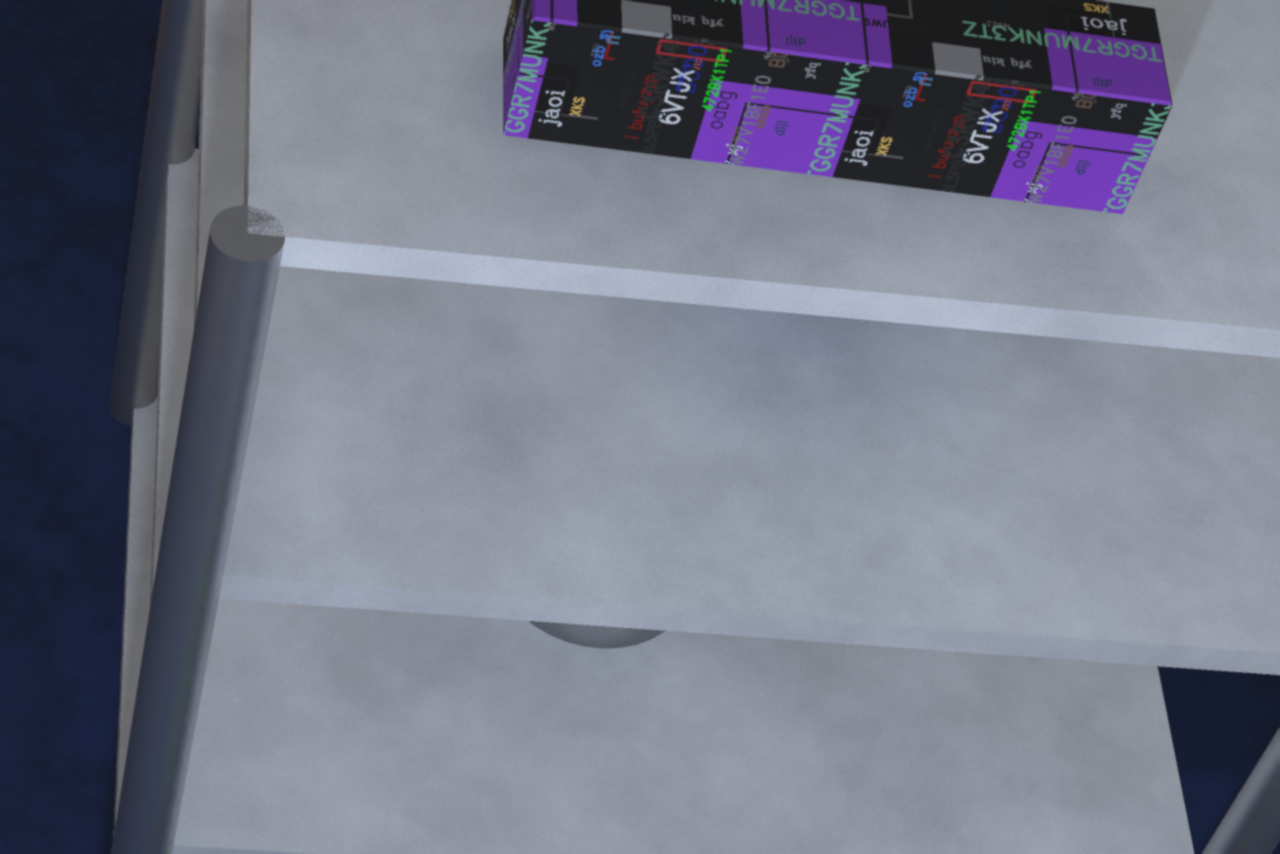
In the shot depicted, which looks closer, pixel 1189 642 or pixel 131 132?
pixel 1189 642

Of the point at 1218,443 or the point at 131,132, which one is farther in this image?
the point at 131,132

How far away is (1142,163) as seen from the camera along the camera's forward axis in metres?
0.927

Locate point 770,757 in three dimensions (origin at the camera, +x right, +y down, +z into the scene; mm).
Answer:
(45, 115, 1166)

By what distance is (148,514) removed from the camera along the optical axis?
136.4 cm

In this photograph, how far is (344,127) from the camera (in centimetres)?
90.3

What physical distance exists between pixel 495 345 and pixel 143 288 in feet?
1.047

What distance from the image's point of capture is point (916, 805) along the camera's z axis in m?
1.166

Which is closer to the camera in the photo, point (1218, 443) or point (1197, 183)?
point (1197, 183)

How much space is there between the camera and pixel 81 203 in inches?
58.26

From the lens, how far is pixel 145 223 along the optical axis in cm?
131.4

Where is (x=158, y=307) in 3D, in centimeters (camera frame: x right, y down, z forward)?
(-19.5, -4.8, 135.1)

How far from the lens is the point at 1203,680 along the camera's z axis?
1437 mm

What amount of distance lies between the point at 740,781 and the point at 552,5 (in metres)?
0.364

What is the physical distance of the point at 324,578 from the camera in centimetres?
99.0

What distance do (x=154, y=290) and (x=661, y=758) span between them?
32.3cm

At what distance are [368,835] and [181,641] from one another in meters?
0.148
